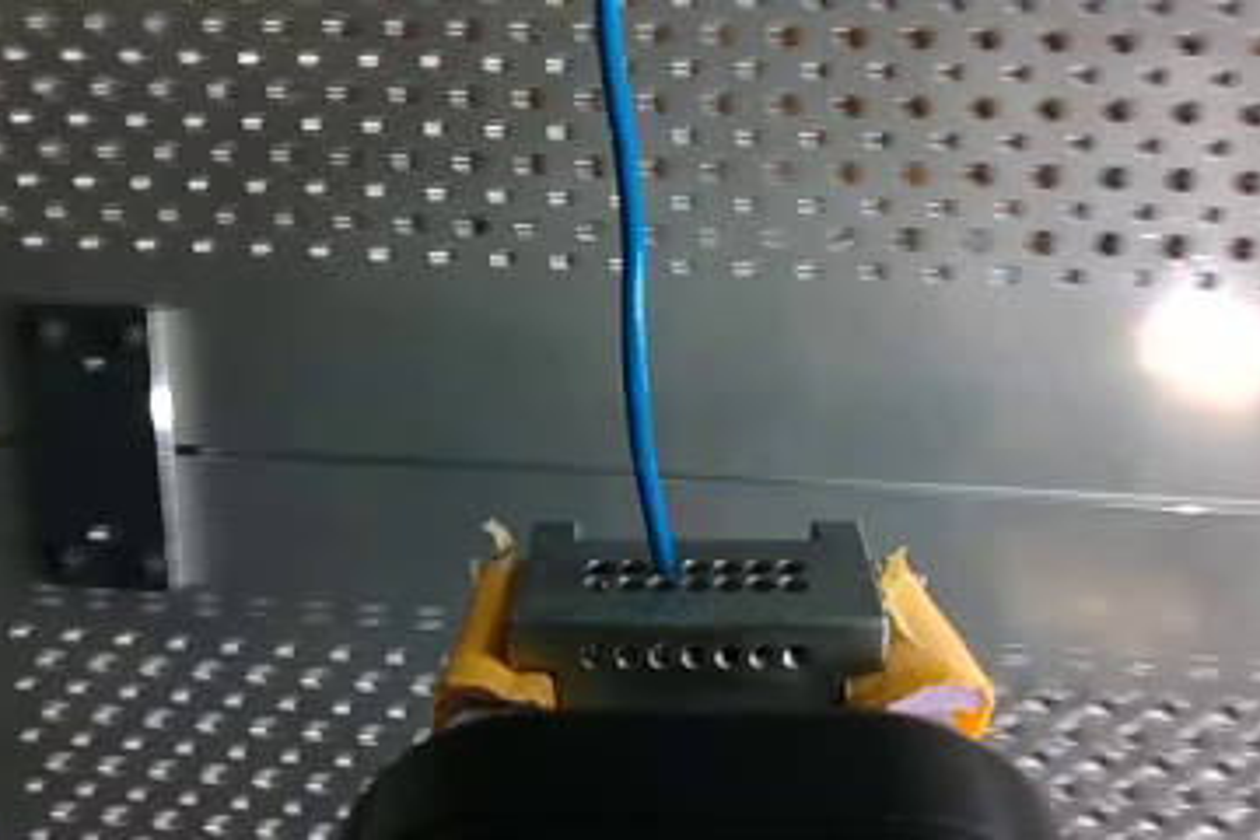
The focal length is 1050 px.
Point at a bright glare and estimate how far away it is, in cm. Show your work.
Pixel: (1209, 348)
Opposite edges: (1190, 408), (1230, 288)
Apparent span = sqrt((1230 - 1190)^2 + (408 - 288)^2) = 126 px
Real span: about 3.8 cm
Distance from the camera = focal length * real span / apparent span = 1050 * 3.8 / 126 = 31.7 cm
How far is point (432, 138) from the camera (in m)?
0.339
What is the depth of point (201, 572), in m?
0.373
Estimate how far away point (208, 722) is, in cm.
38.6
